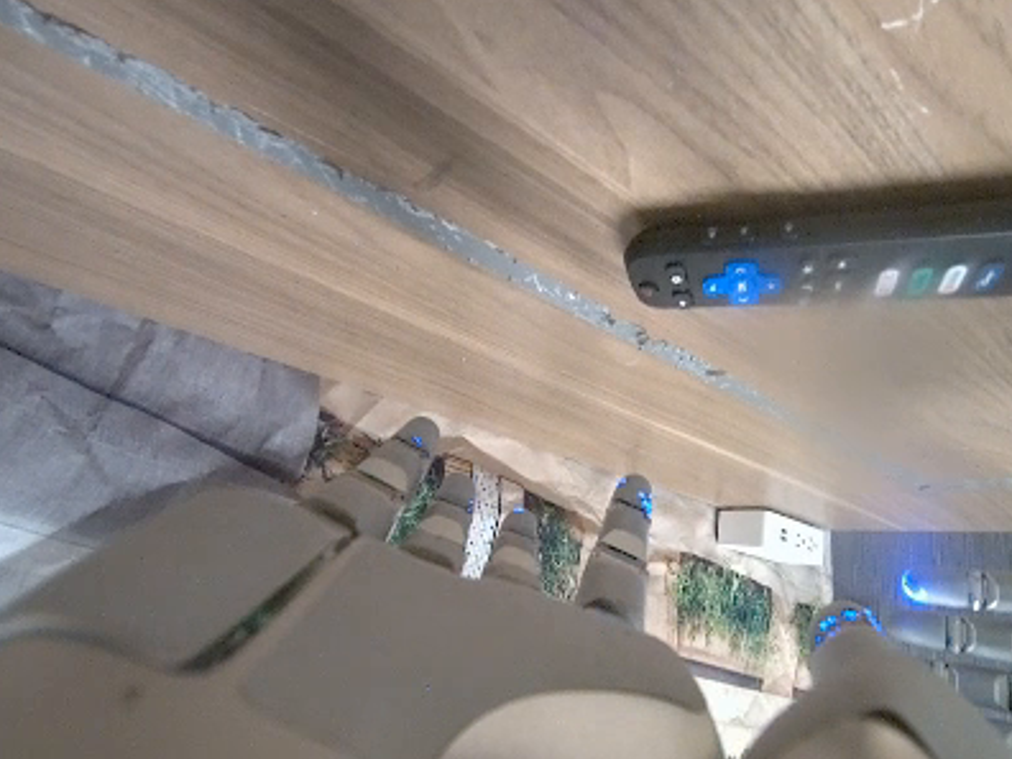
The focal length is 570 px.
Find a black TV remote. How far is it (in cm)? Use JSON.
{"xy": [990, 246], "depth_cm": 16.9}
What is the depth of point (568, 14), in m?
0.142
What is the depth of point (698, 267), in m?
0.203
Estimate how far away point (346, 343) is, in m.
0.376
